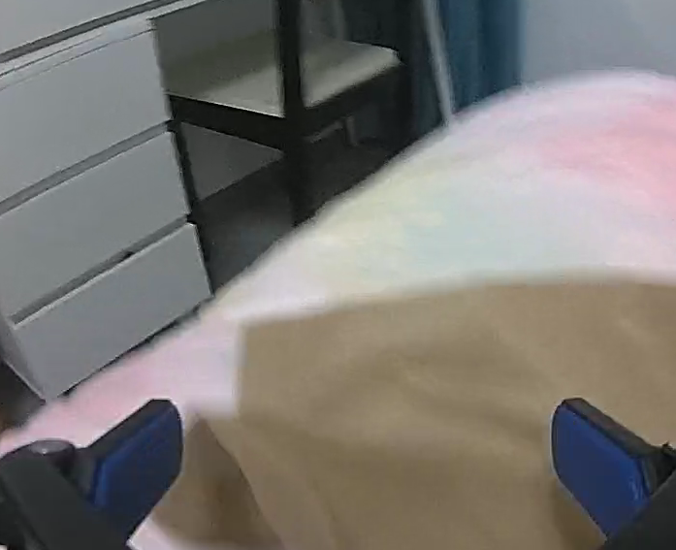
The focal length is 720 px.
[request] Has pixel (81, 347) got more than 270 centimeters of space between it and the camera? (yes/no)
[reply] No.
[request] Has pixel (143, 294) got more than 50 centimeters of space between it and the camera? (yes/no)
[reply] Yes.
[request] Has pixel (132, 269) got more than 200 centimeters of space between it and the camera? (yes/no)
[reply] No.
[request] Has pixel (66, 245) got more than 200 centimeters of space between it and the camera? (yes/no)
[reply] No.
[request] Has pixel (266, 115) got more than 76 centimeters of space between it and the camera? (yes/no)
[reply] Yes.
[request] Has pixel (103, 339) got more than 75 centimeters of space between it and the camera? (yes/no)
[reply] Yes.
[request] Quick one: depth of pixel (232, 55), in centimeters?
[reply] About 133.8 centimeters.
